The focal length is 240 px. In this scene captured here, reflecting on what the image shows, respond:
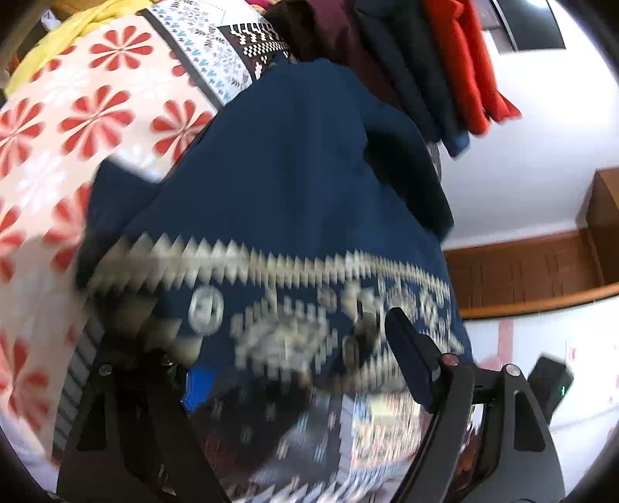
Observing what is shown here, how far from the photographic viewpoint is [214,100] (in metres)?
0.110

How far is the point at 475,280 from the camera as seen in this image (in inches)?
73.98

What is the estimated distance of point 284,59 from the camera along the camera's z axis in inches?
6.20

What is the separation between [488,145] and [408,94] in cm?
163.8

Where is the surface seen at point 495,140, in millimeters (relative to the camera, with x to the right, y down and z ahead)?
(1288, -775, 1154)

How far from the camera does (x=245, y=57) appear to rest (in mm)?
122

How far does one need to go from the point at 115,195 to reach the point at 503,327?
166.2 centimetres

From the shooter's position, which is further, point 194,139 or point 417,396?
point 194,139

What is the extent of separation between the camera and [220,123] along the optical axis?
0.331ft

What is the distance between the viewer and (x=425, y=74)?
0.575ft

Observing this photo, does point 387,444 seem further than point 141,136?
Yes

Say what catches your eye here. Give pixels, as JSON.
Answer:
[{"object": "garment", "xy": [294, 185]}, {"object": "floral sheet", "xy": [77, 134]}]

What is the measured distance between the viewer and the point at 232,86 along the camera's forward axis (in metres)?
0.117

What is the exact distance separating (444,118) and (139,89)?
293 millimetres

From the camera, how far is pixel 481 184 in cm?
152.1

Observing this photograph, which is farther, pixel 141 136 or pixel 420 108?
pixel 420 108

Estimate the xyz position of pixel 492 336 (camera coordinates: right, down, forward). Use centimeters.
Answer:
(110.5, 51.8, 106.3)

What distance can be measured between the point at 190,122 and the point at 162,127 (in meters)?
0.017
